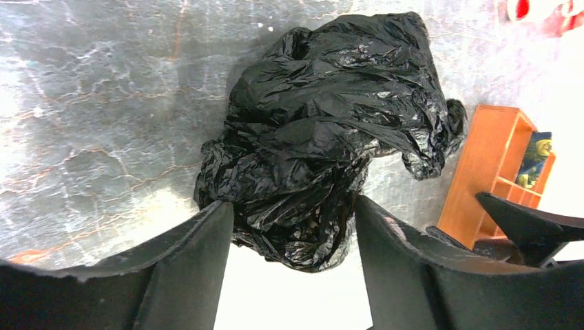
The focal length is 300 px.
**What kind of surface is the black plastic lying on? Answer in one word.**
Tabletop

**Would you say the trash bag near (324, 130) lies more than 56 millimeters from where the camera is? Answer yes or no.**
Yes.

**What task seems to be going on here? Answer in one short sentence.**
The gripper seems to be handling a black plastic bag, perhaps to spread it out or fold it.

**what is distance of pixel (41, 125) to the camera
Answer in a sentence.**
The depth of pixel (41, 125) is 122 millimeters.

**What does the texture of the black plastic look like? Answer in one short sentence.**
It is shiny and covered in wrinkles.

**How far off is the trash bag near (324, 130) from pixel (300, 97)? Answer in a sentence.**
The segment joining pixel (300, 97) and the trash bag near (324, 130) has a length of 20 millimeters.

